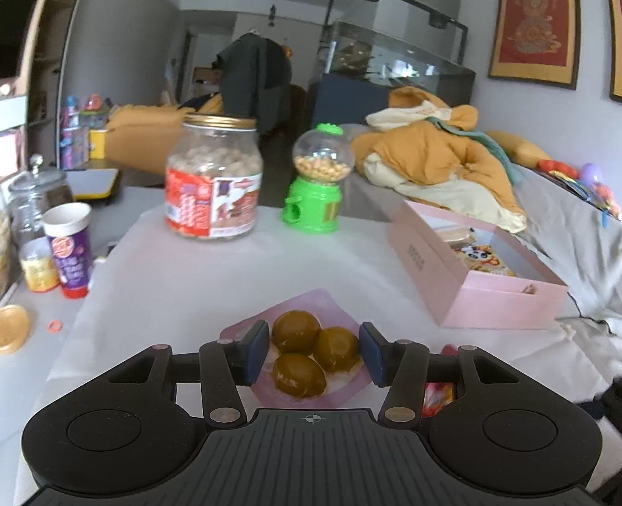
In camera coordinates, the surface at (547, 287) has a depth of 26 cm.
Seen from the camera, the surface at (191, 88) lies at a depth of 449 cm.
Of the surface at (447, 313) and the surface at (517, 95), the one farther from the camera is the surface at (517, 95).
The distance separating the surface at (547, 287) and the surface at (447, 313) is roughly 14 cm.
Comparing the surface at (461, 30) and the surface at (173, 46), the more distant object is the surface at (173, 46).
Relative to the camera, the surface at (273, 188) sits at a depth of 226 cm.
